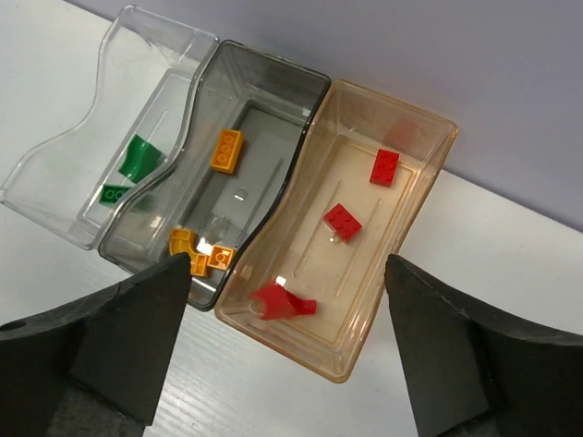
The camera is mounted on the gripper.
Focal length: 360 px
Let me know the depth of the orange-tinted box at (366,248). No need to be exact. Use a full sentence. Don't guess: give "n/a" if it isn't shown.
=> The camera sees the orange-tinted box at (366,248) at a depth of 260 mm.
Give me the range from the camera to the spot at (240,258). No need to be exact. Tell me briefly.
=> The depth of the spot at (240,258) is 207 mm.
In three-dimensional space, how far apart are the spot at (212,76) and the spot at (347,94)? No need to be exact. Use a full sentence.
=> In the real scene, the spot at (212,76) and the spot at (347,94) are separated by 91 mm, point to point.
